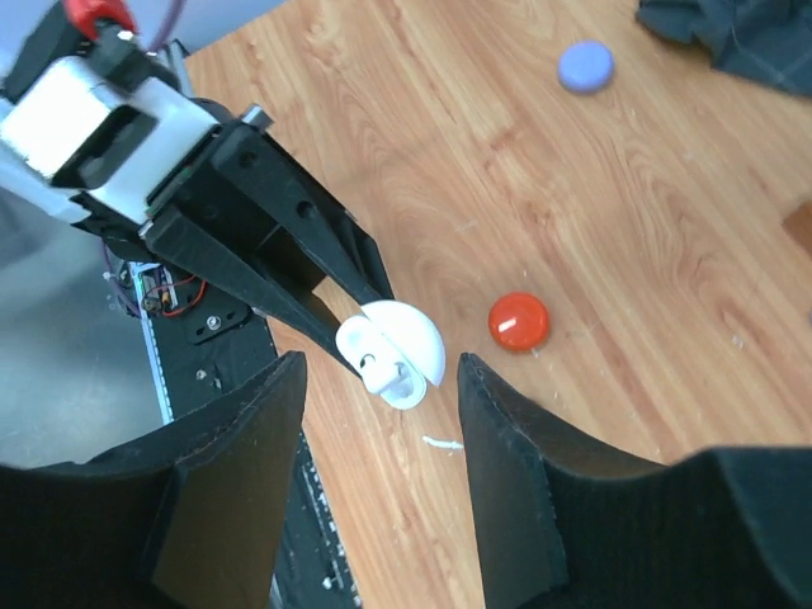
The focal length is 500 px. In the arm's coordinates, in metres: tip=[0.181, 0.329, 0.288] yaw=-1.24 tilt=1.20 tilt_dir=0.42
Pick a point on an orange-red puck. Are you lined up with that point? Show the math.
Orange-red puck: pixel (520, 317)
Where the gripper would land, going straight down: (425, 396)
Error right in the image ≈ 0.044 m
Error up in the image ≈ 0.086 m
Image right, in the arm's axes = (cos(yaw), sin(yaw)) = (cos(-1.24), sin(-1.24)) = (0.325, -0.946)
Image up, in the arm's axes = (-sin(yaw), cos(yaw)) = (0.946, 0.325)
Move = error right * image right + error up * image up = 0.044 * (0.325, -0.946) + 0.086 * (0.946, 0.325) = (0.096, -0.014) m
Goal = tip + move = (0.181, 0.329) + (0.096, -0.014) = (0.277, 0.315) m
Distance to move = sqrt(0.096^2 + (-0.014)^2) = 0.097 m
Lined up (within 0.02 m)? 0.097 >= 0.02, so no
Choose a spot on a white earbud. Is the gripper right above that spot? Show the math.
White earbud: pixel (393, 345)
Where the gripper would land, going straight down: (425, 396)
Error right in the image ≈ -0.010 m
Error up in the image ≈ 0.019 m
Image right, in the arm's axes = (cos(yaw), sin(yaw)) = (cos(-1.24), sin(-1.24)) = (0.325, -0.946)
Image up, in the arm's axes = (-sin(yaw), cos(yaw)) = (0.946, 0.325)
Move = error right * image right + error up * image up = -0.010 * (0.325, -0.946) + 0.019 * (0.946, 0.325) = (0.015, 0.016) m
Goal = tip + move = (0.181, 0.329) + (0.015, 0.016) = (0.196, 0.345) m
Distance to move = sqrt(0.015^2 + 0.016^2) = 0.022 m
Lined up (within 0.02 m)? 0.022 >= 0.02, so no
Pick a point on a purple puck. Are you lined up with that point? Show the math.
Purple puck: pixel (588, 62)
Where the gripper would land, going straight down: (425, 396)
Error right in the image ≈ 0.124 m
Error up in the image ≈ 0.325 m
Image right, in the arm's axes = (cos(yaw), sin(yaw)) = (cos(-1.24), sin(-1.24)) = (0.325, -0.946)
Image up, in the arm's axes = (-sin(yaw), cos(yaw)) = (0.946, 0.325)
Move = error right * image right + error up * image up = 0.124 * (0.325, -0.946) + 0.325 * (0.946, 0.325) = (0.348, -0.012) m
Goal = tip + move = (0.181, 0.329) + (0.348, -0.012) = (0.529, 0.317) m
Distance to move = sqrt(0.348^2 + (-0.012)^2) = 0.348 m
Lined up (within 0.02 m)? 0.348 >= 0.02, so no
